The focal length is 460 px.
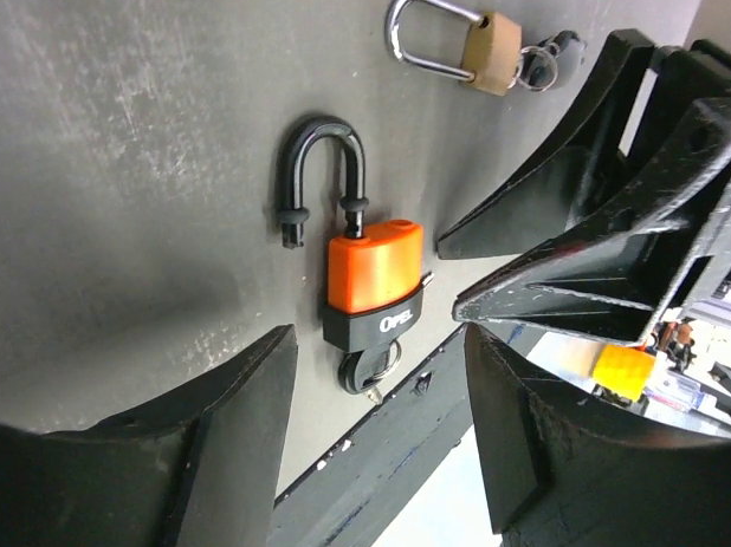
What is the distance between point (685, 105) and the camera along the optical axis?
0.161 meters

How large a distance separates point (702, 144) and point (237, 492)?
0.527ft

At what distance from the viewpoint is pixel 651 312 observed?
0.589 ft

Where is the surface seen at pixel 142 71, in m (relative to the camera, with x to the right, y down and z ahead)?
(-0.050, -0.045, 0.104)

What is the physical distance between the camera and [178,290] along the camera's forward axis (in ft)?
0.427

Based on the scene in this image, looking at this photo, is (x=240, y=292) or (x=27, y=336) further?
(x=240, y=292)

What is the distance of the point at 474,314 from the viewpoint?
20.3 cm

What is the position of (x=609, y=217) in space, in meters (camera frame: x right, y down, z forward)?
(0.087, -0.020, 0.161)

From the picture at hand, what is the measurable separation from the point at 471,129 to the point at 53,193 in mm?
178

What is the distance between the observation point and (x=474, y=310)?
200 mm

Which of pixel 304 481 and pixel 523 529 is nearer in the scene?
pixel 523 529

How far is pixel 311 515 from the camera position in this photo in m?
0.231

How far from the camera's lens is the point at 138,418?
0.076 m

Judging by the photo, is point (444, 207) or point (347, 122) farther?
point (444, 207)

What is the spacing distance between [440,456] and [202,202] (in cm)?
28.2

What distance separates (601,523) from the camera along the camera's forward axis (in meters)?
0.059

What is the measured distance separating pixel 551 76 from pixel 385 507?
270 millimetres

